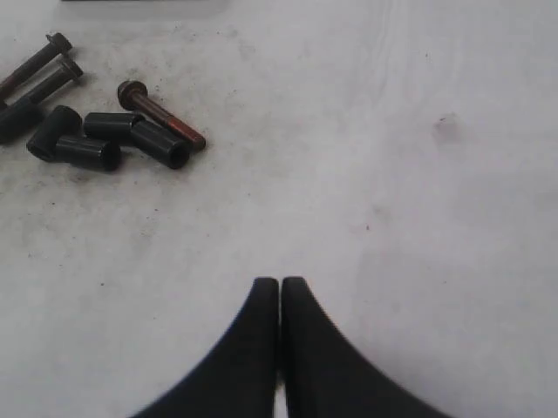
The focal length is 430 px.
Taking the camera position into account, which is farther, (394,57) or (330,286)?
(394,57)

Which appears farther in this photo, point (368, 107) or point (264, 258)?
point (368, 107)

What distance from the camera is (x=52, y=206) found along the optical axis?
24.5 cm

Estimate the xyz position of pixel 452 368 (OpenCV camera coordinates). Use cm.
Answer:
(6.7, 6.9, 16.7)

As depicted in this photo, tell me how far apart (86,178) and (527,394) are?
9.41 inches

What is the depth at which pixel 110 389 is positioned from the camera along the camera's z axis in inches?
7.21

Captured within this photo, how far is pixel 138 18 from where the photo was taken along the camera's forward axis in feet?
1.112

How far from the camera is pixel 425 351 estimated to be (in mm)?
172

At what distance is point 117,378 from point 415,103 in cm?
20.5

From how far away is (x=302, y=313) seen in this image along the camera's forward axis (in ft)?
0.310

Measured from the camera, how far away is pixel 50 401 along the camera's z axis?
18.4 cm

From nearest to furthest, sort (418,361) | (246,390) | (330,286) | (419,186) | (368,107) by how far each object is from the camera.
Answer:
(246,390) < (418,361) < (330,286) < (419,186) < (368,107)

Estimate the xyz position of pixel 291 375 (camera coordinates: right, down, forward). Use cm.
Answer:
(0.2, 3.8, 8.9)

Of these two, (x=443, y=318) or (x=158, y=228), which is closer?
(x=443, y=318)

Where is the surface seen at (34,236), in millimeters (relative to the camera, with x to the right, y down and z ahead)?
(-133, 25, 235)

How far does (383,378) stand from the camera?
0.237 ft

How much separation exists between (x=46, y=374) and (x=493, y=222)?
212mm

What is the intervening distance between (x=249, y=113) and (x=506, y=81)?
14.8cm

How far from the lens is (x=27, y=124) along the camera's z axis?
28.8cm

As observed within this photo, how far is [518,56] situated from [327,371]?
24.8 cm

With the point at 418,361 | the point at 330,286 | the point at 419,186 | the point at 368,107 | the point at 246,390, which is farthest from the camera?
the point at 368,107

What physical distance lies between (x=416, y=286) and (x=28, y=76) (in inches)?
11.96

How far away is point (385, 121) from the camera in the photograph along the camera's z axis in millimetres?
242
